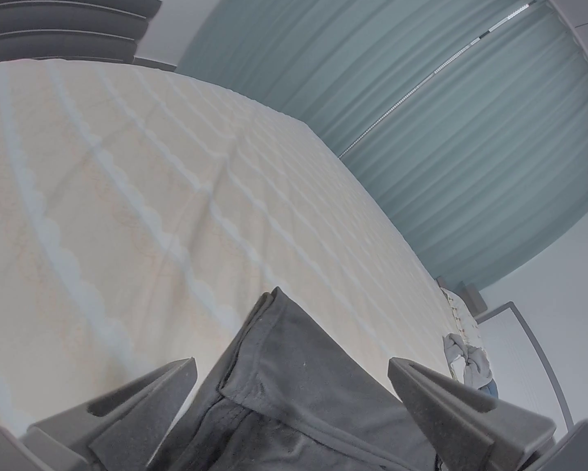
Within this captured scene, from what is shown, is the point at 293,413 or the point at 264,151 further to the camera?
the point at 264,151

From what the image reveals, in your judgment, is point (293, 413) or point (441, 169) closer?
point (293, 413)

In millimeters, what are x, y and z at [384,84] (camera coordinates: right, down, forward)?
(606, -1027, 1215)

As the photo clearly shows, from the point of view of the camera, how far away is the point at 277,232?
0.28 m

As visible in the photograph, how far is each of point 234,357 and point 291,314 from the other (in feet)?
0.24

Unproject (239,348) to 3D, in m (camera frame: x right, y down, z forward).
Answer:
(-0.038, 0.078, 0.132)

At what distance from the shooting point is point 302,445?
107mm

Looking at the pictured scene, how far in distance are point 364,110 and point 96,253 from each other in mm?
1620

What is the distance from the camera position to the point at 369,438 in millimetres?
151

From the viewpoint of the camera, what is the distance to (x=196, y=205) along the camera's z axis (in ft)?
0.66

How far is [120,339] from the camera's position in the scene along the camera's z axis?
0.301 ft

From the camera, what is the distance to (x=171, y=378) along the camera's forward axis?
0.214ft

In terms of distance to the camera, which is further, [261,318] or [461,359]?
[461,359]

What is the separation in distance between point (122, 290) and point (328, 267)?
0.882 feet

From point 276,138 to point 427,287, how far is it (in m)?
0.93

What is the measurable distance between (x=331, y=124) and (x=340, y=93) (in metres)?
0.23

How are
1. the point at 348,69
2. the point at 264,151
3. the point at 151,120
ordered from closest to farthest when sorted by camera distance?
1. the point at 151,120
2. the point at 264,151
3. the point at 348,69

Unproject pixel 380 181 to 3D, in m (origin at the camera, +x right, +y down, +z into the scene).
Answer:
(0.628, -0.398, 1.483)

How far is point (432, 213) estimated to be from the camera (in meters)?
1.45

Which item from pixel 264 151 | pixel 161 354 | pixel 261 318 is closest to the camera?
pixel 161 354

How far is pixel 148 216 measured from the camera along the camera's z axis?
15.6 centimetres

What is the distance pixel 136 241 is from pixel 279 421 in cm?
16.6

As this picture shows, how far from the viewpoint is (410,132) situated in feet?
4.23
